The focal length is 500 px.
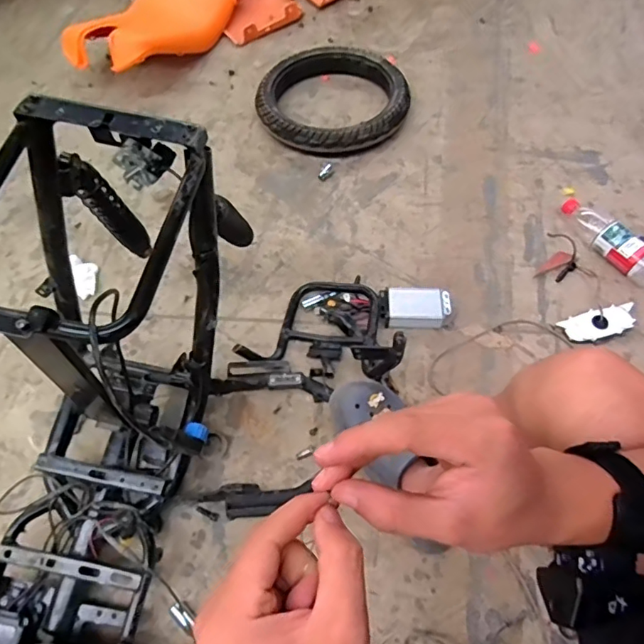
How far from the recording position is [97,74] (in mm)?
1356

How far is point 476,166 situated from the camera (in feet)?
3.75

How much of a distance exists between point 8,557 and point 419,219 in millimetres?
914

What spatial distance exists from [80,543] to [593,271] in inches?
39.02

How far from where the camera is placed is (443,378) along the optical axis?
873 mm

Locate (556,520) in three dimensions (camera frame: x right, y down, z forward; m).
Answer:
(0.124, 0.105, 0.266)

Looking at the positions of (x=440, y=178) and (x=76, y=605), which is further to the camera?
(x=440, y=178)

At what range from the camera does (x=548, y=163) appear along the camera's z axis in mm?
1136

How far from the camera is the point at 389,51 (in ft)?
4.55

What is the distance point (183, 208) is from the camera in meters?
0.53

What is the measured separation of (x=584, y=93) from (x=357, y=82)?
56.9cm

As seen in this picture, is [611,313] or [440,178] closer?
[611,313]

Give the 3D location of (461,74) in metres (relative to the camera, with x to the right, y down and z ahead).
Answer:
(0.364, -0.643, 1.310)

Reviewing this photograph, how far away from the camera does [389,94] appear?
125.2 centimetres

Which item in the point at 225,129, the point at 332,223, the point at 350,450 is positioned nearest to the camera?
the point at 350,450

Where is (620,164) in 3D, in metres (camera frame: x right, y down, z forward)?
(0.667, -0.352, 1.125)

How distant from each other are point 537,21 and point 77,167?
135.9 centimetres

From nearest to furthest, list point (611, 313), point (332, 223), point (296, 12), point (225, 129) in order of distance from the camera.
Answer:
point (611, 313)
point (332, 223)
point (225, 129)
point (296, 12)

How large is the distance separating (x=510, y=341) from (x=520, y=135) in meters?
0.57

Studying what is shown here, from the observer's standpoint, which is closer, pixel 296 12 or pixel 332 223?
pixel 332 223

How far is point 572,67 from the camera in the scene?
4.316 feet

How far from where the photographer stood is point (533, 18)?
1424 millimetres

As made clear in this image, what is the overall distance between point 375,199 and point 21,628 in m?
0.95
